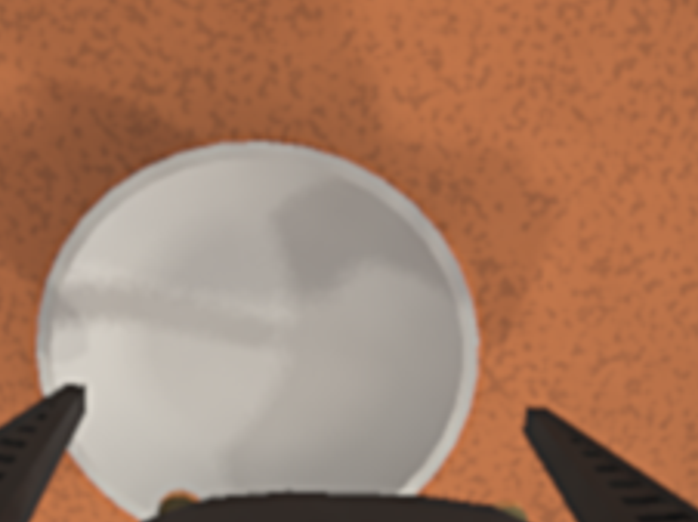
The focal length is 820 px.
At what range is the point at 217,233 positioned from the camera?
0.165 meters

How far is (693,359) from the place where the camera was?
0.604ft

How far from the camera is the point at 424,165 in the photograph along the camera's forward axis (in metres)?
0.169

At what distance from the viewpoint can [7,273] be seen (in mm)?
169

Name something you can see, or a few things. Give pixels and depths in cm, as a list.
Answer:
- bowl (257, 332): 17.1 cm

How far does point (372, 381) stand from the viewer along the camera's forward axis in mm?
175
